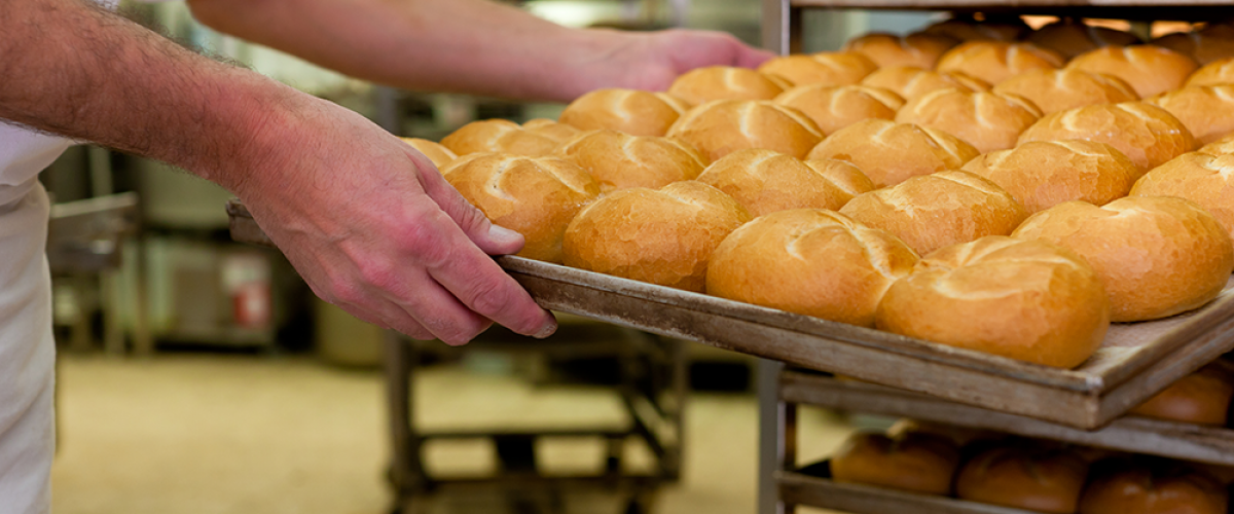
At its longest, the crusty roll at pixel (1004,302) measures roughly 100mm.
In camera coordinates, the crusty roll at pixel (1004,302) has a depth of 613mm.
